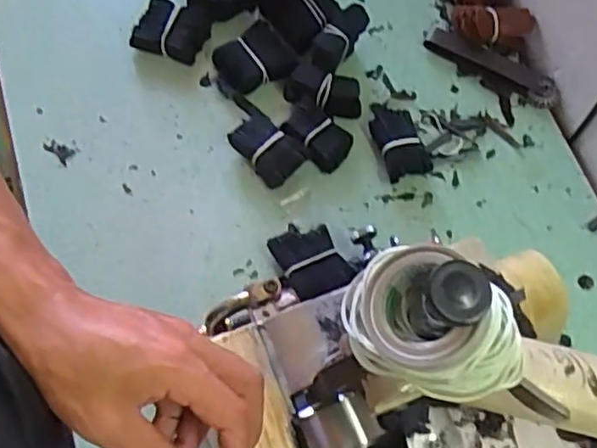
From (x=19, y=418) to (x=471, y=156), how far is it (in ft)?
1.555

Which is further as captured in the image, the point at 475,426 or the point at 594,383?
the point at 475,426

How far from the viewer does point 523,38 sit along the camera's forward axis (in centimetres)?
66.9

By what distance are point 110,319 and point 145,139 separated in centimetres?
32.8

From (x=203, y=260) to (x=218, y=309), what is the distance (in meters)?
0.138

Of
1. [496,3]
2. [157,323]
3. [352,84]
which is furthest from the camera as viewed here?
[496,3]

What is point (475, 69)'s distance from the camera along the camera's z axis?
0.679m

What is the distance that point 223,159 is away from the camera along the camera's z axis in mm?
632

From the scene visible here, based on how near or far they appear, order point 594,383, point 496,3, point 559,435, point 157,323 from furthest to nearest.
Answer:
point 496,3 → point 559,435 → point 157,323 → point 594,383

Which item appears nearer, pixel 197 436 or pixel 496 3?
pixel 197 436

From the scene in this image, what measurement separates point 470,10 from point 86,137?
414mm

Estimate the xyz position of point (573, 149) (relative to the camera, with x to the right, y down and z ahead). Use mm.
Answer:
(288, -78, 666)

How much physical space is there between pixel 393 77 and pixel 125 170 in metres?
0.287

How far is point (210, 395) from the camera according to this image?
33.5 cm

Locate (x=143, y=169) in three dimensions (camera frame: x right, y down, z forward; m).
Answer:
(-0.148, -0.052, 0.624)

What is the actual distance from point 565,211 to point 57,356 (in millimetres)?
499

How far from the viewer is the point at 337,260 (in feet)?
1.873

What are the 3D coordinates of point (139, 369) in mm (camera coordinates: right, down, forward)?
(-80, 73, 327)

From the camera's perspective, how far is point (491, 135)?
0.653 m

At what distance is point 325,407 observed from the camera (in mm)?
416

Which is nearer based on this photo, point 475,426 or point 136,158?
point 475,426

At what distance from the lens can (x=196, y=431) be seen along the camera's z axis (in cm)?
37.2

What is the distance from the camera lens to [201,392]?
334mm
